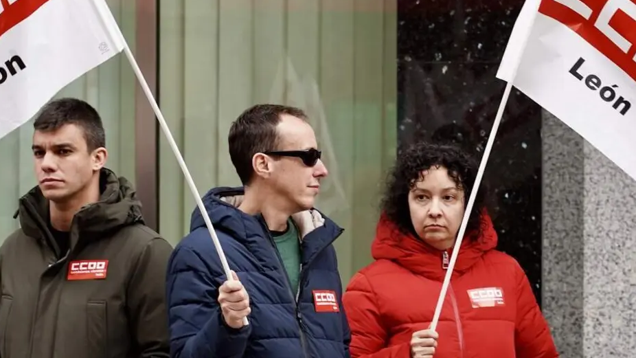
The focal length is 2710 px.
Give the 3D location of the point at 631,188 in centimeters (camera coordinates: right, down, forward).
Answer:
(142, 4, 1234)

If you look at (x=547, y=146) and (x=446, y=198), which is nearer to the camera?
(x=446, y=198)

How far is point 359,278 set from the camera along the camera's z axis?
9767mm

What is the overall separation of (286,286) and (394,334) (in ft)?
3.88

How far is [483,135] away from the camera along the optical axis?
43.0 feet

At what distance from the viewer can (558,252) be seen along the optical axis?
42.0ft

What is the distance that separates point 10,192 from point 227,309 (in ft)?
20.5

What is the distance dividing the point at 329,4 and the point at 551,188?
1.60 meters

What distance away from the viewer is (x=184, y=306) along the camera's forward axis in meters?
8.23

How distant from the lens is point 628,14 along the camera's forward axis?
905cm

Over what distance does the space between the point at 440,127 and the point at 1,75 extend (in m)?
5.15

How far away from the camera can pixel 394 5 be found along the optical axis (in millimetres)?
13568

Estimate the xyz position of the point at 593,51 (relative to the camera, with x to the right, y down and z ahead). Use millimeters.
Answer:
(924, -426, 9098)

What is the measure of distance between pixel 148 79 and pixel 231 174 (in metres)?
0.63

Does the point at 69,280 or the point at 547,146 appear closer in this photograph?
the point at 69,280

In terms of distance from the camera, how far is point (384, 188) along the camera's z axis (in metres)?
10.7

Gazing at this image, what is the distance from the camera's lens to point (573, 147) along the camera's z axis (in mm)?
12827

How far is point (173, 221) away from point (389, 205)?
12.3 ft

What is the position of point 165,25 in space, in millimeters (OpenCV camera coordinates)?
(-771, -776, 13746)

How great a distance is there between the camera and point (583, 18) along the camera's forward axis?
29.9 feet
